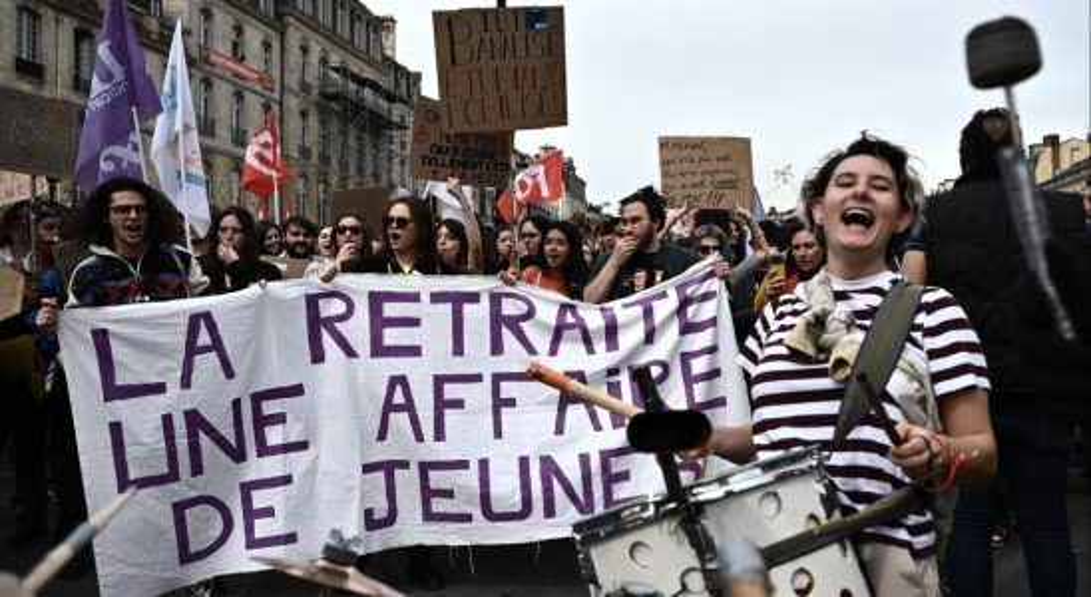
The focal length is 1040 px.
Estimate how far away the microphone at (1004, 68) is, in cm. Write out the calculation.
Edges: (1023, 18), (1062, 338)
Physical size across the view ≈ 32.0 cm
Apparent size = √((1062 − 1023)² + (338 − 18)²) = 322 px
Depth = focal length × physical size ÷ apparent size = 1040 × 32.0 ÷ 322 = 103.4 cm
